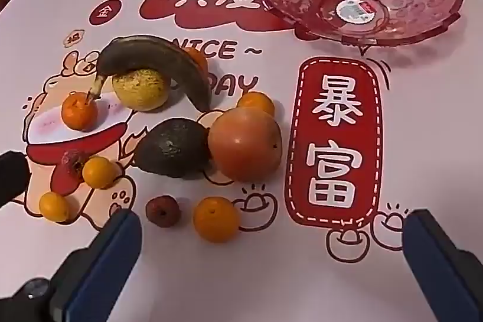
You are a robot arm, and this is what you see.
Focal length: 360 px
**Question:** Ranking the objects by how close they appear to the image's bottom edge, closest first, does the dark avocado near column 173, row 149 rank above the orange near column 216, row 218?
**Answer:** No

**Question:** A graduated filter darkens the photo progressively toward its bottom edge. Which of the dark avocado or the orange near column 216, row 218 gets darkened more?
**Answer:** The orange

